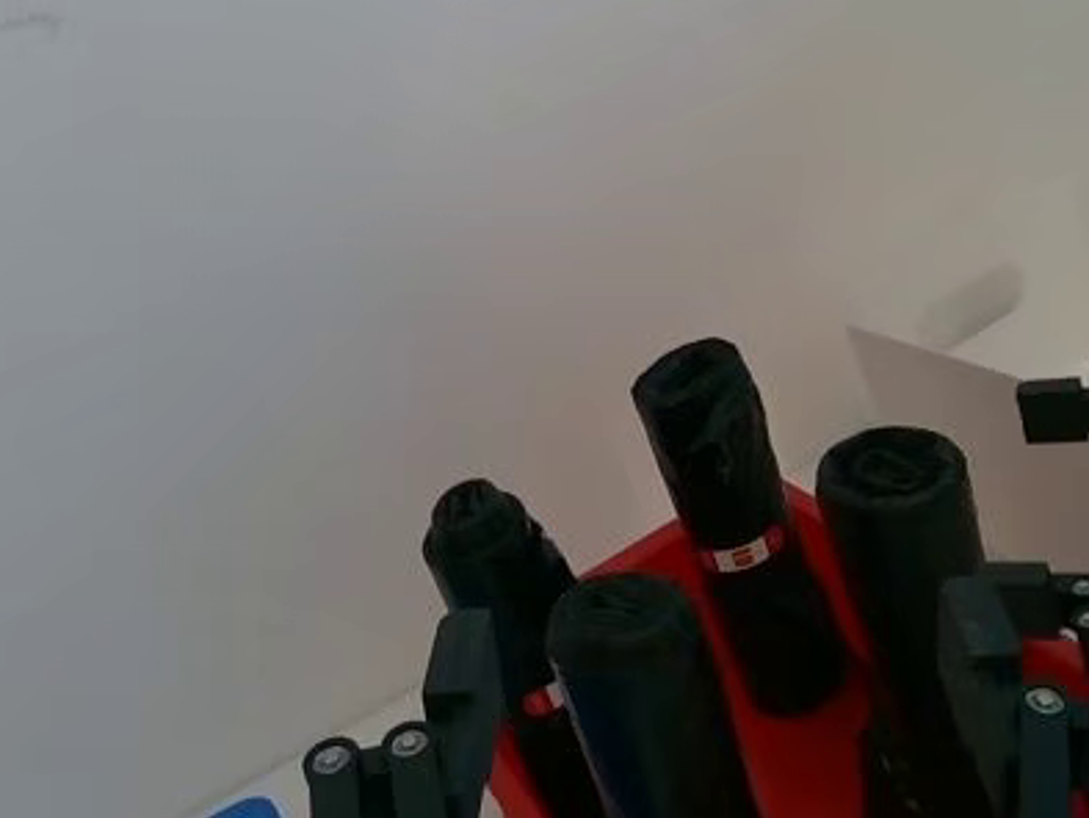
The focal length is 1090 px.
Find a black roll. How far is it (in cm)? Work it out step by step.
Position in the image: (628, 648)
Endpoints: (583, 748), (723, 697)
Span in the image = √((723 - 583)² + (748 - 697)²) = 149 px
Physical span ≈ 3.9 cm
Distance from the camera = focal length · physical span / span in the image = 1090 · 3.9 / 149 = 28.5 cm
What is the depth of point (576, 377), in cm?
55.6
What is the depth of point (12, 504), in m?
0.437
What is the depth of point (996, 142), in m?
0.666
